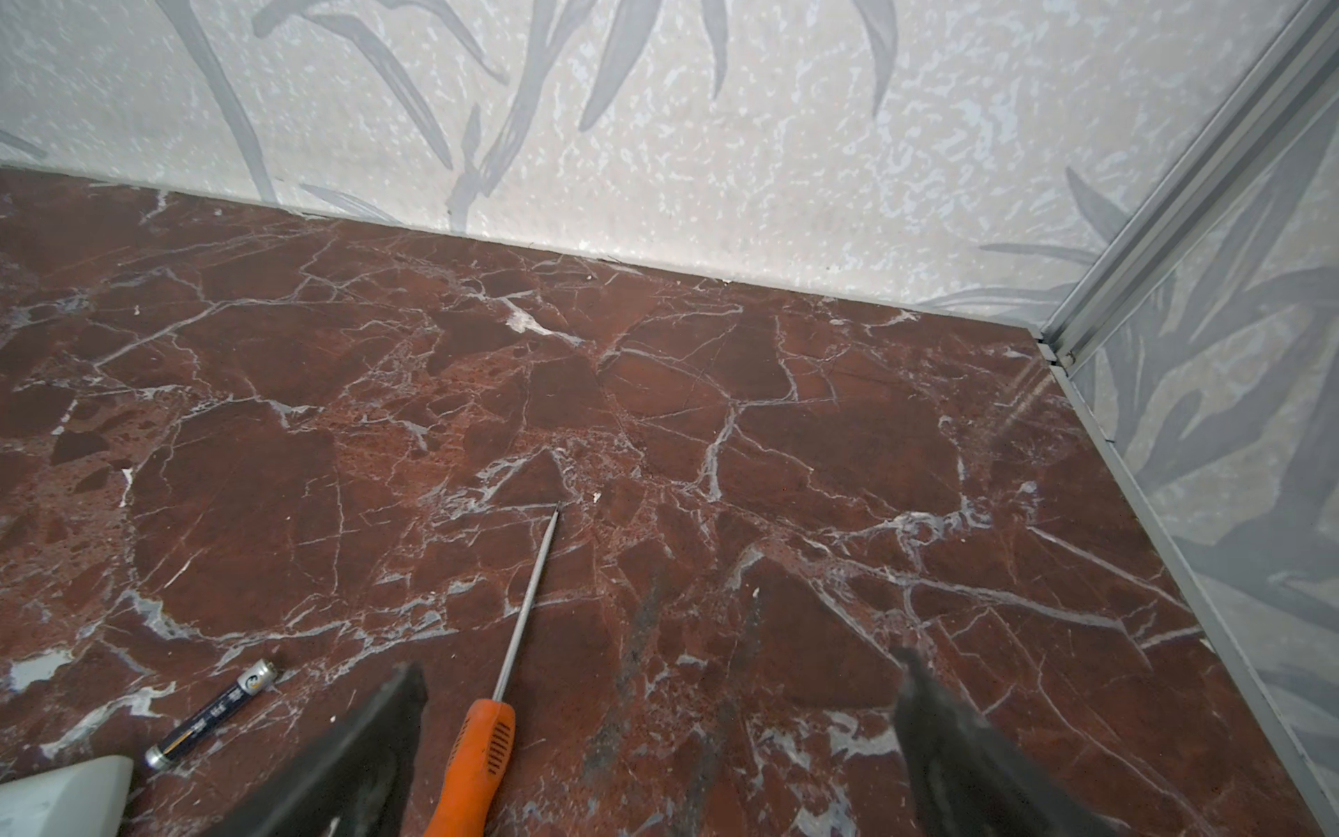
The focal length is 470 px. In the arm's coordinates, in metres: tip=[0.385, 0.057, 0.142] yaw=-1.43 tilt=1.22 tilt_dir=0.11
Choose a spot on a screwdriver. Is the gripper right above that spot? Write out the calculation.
Screwdriver: at (481, 754)
Spot straight below the gripper: (625, 796)
Error right in the image ≈ -0.057 m
Error up in the image ≈ 0.010 m
Image right, in the arm's axes = (cos(yaw), sin(yaw)) = (cos(-1.43), sin(-1.43)) = (0.140, -0.990)
Image up, in the arm's axes = (-sin(yaw), cos(yaw)) = (0.990, 0.140)
Move = error right · image right + error up · image up = -0.057 · (0.140, -0.990) + 0.010 · (0.990, 0.140) = (0.002, 0.058) m
Target = tip + move = (0.385, 0.057) + (0.002, 0.058) = (0.387, 0.115) m
Length of the move = √(0.002² + 0.058²) = 0.058 m
Lined up (within 0.02 m)? 0.058 ≥ 0.02, so no
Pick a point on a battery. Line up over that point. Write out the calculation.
Battery: at (164, 754)
Spot straight below the gripper: (625, 796)
Error right in the image ≈ -0.180 m
Error up in the image ≈ 0.011 m
Image right, in the arm's axes = (cos(yaw), sin(yaw)) = (cos(-1.43), sin(-1.43)) = (0.140, -0.990)
Image up, in the arm's axes = (-sin(yaw), cos(yaw)) = (0.990, 0.140)
Move = error right · image right + error up · image up = -0.180 · (0.140, -0.990) + 0.011 · (0.990, 0.140) = (-0.014, 0.180) m
Target = tip + move = (0.385, 0.057) + (-0.014, 0.180) = (0.371, 0.237) m
Length of the move = √((-0.014)² + 0.180²) = 0.181 m
Already lined up (within 0.02 m)? 0.181 ≥ 0.02, so no
